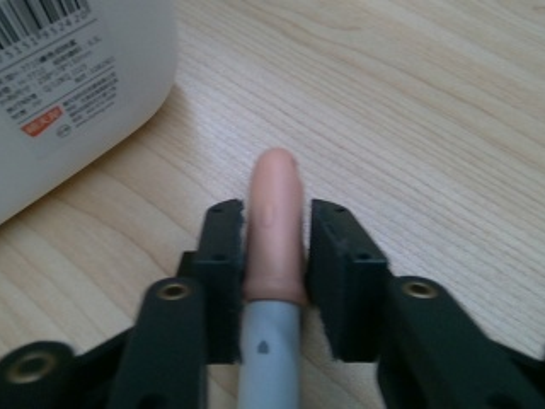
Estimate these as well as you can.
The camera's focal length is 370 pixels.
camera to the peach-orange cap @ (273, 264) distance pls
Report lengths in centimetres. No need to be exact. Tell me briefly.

Looking through the camera, the peach-orange cap @ (273, 264) is about 8 centimetres away.

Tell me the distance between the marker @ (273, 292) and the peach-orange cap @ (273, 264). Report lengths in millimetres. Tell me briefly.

Going straight from the marker @ (273, 292) to the peach-orange cap @ (273, 264) covers 6 millimetres.

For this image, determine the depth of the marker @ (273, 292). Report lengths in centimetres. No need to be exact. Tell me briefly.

The depth of the marker @ (273, 292) is 8 centimetres.

